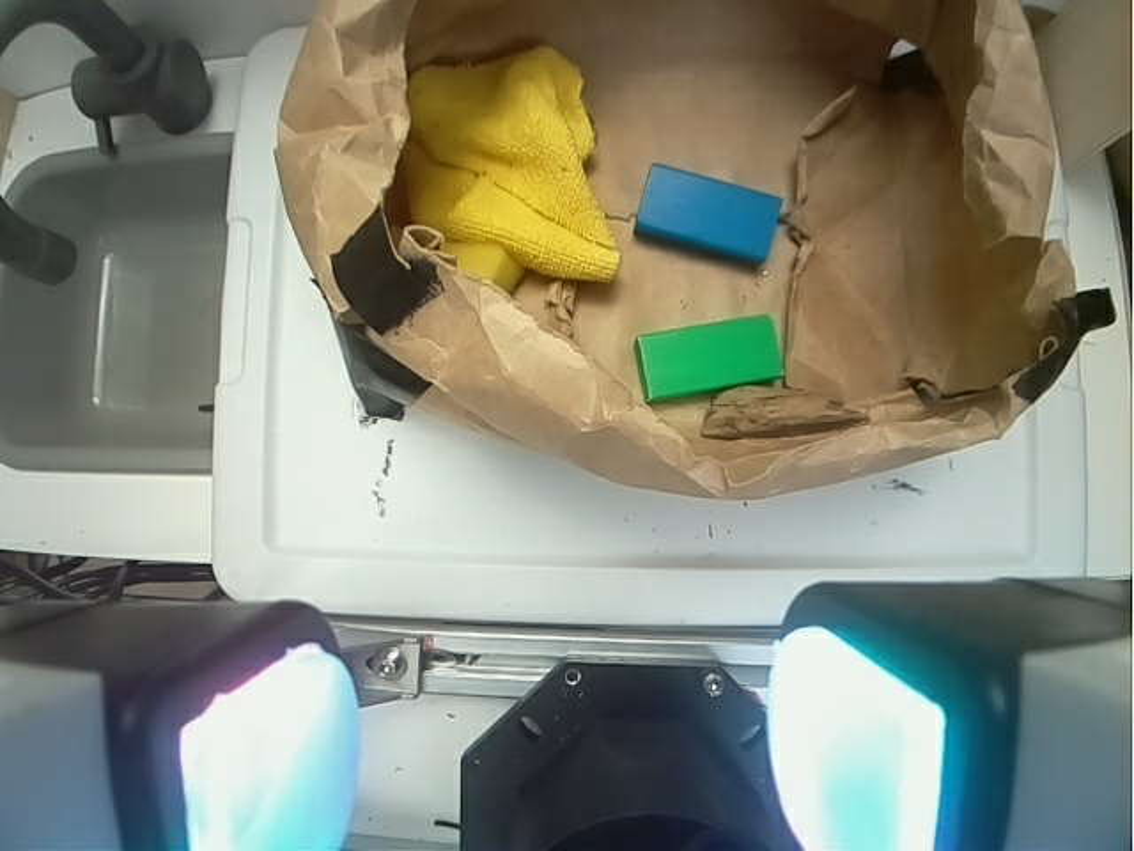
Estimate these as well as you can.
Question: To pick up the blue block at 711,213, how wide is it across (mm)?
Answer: ~32 mm

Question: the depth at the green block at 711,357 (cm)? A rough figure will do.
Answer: ~25 cm

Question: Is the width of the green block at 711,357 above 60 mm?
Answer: No

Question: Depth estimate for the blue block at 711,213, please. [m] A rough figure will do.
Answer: ~0.25 m

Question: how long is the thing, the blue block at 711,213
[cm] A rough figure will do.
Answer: ~6 cm

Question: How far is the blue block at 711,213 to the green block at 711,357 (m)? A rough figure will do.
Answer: ~0.06 m

